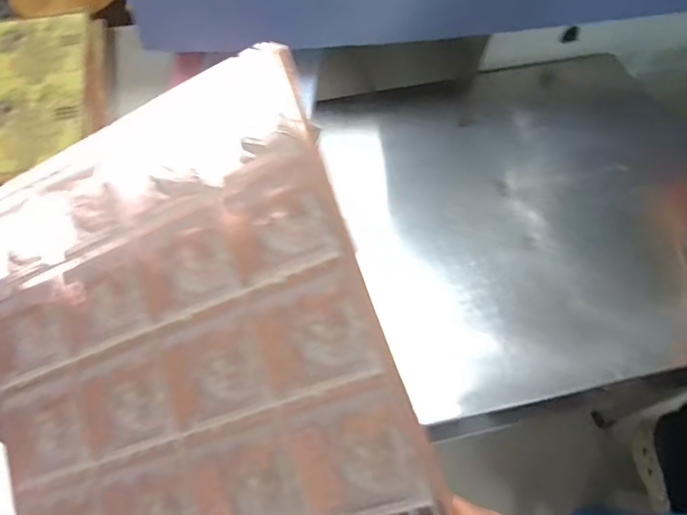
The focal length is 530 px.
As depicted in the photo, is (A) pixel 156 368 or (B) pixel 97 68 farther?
(B) pixel 97 68

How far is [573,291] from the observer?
2.715ft

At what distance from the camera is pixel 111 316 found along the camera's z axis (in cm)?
42.6

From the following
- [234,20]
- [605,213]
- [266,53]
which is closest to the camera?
[266,53]

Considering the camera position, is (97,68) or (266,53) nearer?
(266,53)

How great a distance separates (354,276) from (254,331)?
85 mm

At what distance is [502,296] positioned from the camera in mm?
819

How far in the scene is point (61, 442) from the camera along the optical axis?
42.7cm

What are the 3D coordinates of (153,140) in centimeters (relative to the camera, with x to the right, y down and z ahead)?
(-16.5, -10.1, 43.2)

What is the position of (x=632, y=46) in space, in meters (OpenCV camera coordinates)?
(0.543, -0.409, 1.067)

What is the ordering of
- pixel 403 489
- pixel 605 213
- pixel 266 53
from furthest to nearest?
1. pixel 605 213
2. pixel 266 53
3. pixel 403 489

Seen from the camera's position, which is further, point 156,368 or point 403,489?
point 156,368

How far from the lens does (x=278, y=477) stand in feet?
1.269

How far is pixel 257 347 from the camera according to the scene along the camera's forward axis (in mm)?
394

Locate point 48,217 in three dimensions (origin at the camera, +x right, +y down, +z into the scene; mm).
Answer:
(-267, -36, 448)

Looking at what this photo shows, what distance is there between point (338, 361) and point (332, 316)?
3.1 cm

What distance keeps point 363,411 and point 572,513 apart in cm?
114.4

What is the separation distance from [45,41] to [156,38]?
8.66 inches

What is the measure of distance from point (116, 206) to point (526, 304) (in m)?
0.594

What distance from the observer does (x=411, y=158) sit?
3.125ft

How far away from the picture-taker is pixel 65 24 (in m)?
0.865

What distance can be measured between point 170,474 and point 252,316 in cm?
13.8

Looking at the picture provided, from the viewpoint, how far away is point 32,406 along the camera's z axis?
0.432 meters
